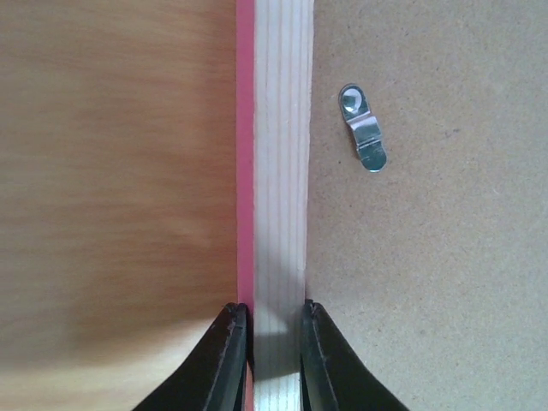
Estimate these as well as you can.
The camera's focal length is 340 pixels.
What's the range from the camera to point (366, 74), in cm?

approximately 10.4 centimetres

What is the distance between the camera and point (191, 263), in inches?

approximately 3.9 inches

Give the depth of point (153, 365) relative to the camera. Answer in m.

approximately 0.100 metres

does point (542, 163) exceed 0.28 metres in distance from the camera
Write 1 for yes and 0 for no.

0

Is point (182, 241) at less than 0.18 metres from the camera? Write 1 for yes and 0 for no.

1

